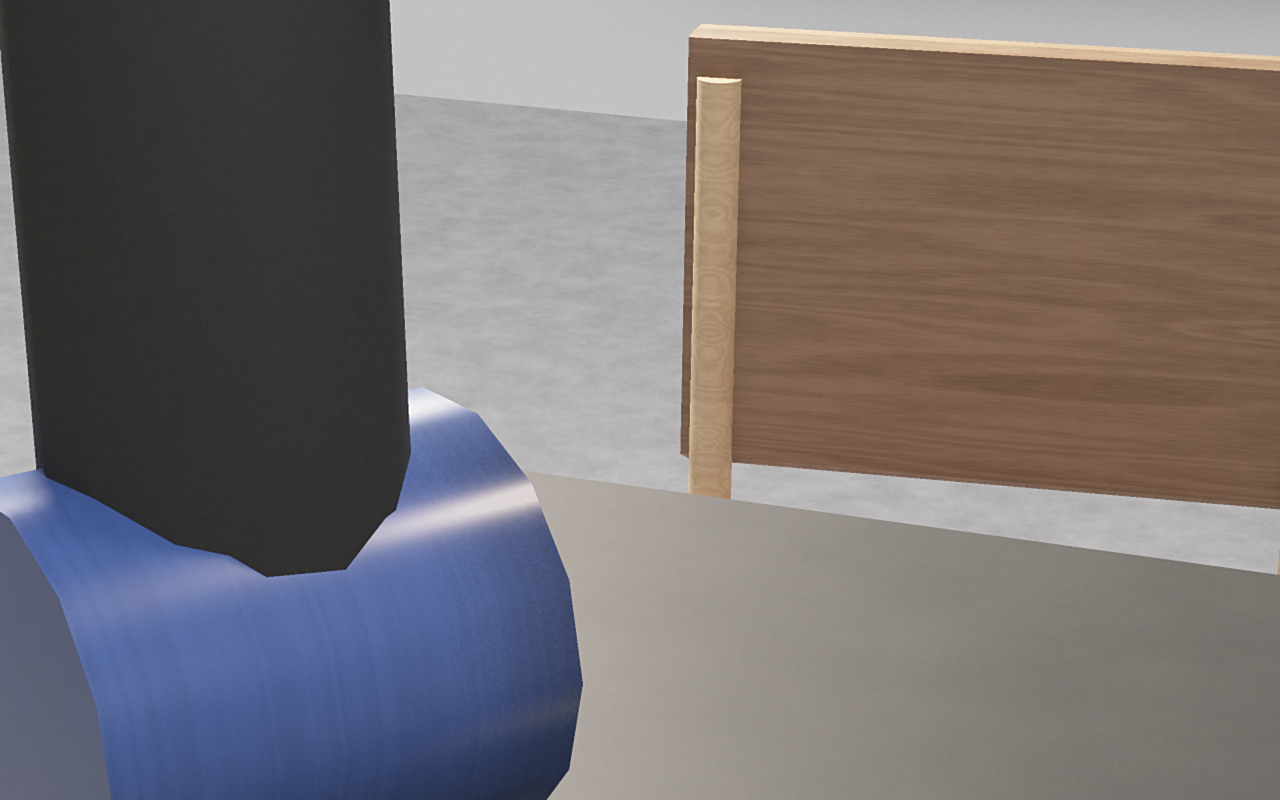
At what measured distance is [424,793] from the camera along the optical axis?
2.036 ft

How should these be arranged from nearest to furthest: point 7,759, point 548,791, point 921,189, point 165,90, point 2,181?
point 165,90 < point 7,759 < point 548,791 < point 921,189 < point 2,181

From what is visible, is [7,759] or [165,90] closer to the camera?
[165,90]

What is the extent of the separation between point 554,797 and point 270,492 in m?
0.372

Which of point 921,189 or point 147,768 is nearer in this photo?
point 147,768

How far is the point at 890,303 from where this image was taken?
70.54 inches

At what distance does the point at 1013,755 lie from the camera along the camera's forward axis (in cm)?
97.7

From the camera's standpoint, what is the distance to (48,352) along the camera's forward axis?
1.955ft

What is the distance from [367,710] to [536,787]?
5.9 cm

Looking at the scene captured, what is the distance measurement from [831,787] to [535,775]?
1.075ft

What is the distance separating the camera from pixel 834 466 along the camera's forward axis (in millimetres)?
1834

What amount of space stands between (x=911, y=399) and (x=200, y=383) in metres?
1.255

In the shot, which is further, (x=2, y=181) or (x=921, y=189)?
(x=2, y=181)

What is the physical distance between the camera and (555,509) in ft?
3.908

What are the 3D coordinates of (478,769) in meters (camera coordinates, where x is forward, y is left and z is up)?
(0.627, 0.036, -0.082)

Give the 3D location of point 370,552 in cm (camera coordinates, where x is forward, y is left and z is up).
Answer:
(61.0, 5.8, -3.3)

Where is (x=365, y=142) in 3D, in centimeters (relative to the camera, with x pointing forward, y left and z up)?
(59.1, 5.7, 5.4)

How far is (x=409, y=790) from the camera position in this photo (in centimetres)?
61.7

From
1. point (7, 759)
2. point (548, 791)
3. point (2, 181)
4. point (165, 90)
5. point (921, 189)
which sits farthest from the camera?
point (2, 181)

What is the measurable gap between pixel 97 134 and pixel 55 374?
56 mm

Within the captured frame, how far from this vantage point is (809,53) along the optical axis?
68.95 inches

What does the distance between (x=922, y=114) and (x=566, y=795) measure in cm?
88.4

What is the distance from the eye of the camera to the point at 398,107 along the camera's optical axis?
5241mm
